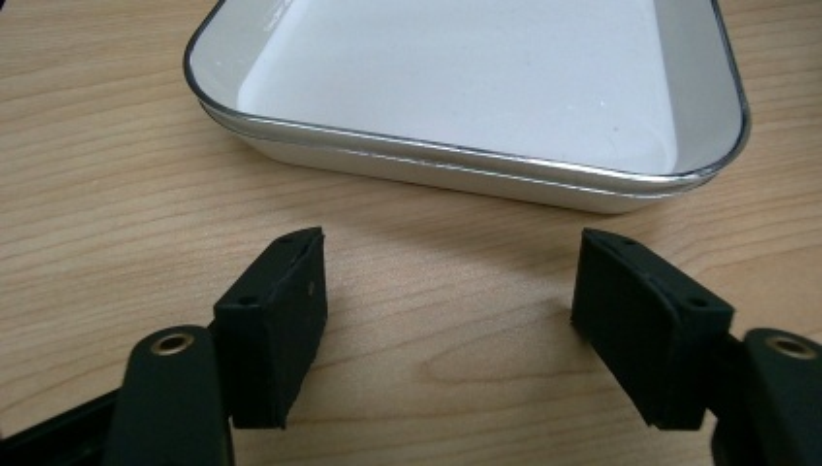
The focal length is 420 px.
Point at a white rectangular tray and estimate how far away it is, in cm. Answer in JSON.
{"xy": [466, 88], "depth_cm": 14.8}
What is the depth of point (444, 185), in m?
0.12
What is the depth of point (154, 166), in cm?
13.7
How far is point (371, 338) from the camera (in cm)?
11.1
